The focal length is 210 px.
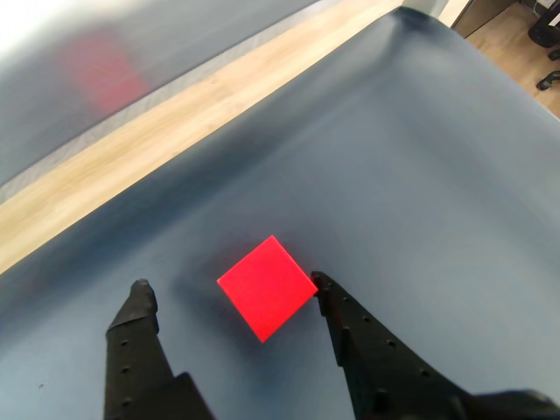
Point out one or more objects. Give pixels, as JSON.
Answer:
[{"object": "wooden strip", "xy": [174, 114]}, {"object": "red cube", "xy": [266, 288]}]

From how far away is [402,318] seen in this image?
0.124 m

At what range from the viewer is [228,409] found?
4.53 inches

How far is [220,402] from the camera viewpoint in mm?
116

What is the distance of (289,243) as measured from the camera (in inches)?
5.32

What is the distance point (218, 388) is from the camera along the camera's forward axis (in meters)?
0.117

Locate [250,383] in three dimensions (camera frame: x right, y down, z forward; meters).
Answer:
(-0.013, 0.095, 0.118)

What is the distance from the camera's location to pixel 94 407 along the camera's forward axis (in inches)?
4.58

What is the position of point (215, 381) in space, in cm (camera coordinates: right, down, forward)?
(-3.2, 9.4, 11.8)

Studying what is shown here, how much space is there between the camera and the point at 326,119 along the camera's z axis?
154 millimetres

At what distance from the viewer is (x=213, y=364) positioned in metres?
0.120
